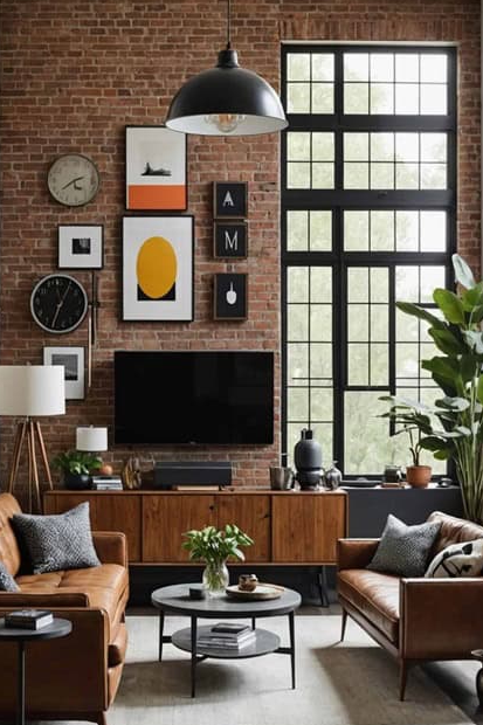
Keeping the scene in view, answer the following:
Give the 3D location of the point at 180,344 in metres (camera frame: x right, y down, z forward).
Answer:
(-0.47, -0.14, 8.60)

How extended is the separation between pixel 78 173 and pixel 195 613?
160 inches

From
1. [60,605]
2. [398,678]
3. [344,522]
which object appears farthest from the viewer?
[344,522]

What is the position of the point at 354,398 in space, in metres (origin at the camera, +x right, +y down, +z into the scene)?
(0.90, 0.28, 8.84)

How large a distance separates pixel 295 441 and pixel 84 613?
408cm

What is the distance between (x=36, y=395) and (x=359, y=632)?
264cm

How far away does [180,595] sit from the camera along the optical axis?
6249mm

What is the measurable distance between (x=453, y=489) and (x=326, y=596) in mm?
1248

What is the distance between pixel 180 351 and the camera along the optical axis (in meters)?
8.55

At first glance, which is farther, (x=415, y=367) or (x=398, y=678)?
(x=415, y=367)

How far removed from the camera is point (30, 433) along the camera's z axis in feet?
26.1

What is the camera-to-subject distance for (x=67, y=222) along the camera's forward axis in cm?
858

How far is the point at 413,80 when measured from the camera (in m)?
8.91

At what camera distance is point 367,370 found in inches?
349

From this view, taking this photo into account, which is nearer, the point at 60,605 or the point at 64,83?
the point at 60,605

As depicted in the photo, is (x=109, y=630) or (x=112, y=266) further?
(x=112, y=266)

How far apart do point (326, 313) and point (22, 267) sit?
243 cm

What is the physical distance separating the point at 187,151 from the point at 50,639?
15.9 feet

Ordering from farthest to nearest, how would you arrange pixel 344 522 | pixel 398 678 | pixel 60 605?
pixel 344 522
pixel 398 678
pixel 60 605

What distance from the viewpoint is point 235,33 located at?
8606mm

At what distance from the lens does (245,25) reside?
8630 millimetres

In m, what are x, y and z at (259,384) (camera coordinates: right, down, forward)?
(0.13, 0.17, 8.53)

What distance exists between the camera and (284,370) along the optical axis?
883cm
